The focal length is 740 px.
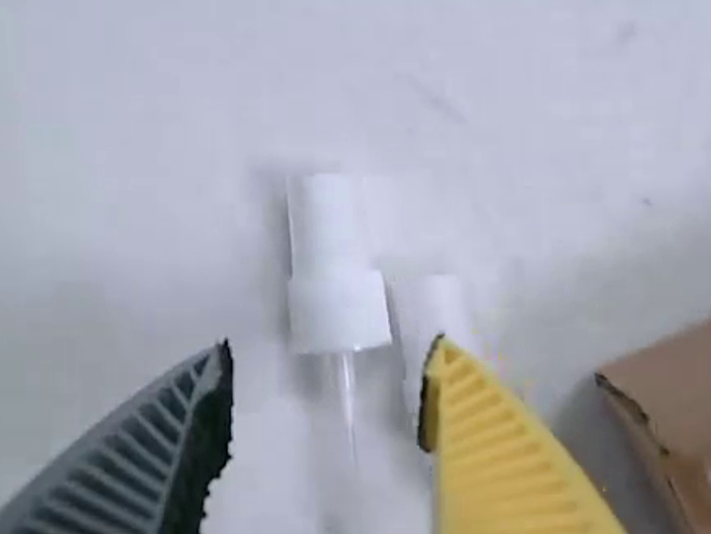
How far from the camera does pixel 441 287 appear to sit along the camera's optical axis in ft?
0.61

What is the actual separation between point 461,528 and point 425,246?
0.10 m

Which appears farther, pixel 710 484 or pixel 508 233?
pixel 508 233

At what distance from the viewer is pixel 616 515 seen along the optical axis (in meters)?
0.18

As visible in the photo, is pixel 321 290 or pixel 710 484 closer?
pixel 710 484

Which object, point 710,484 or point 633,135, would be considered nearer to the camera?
point 710,484

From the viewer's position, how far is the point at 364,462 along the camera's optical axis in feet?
0.62

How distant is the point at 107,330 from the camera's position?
19.4 cm

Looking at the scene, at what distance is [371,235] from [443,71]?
0.147ft

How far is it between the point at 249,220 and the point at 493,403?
9.4 cm

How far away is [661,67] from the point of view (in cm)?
18.4

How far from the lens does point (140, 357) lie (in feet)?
0.64

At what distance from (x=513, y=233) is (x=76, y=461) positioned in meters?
0.12

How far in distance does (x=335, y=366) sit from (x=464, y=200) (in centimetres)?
5.3

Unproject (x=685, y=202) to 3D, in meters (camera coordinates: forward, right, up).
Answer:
(0.183, 0.078, 0.015)

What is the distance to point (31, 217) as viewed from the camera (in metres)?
0.20

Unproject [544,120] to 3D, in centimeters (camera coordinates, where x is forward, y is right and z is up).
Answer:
(18.6, 4.6, 3.6)

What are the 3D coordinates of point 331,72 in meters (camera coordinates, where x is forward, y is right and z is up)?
(0.190, -0.006, 0.050)

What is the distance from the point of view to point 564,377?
0.606ft

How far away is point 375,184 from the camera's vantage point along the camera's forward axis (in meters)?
0.19
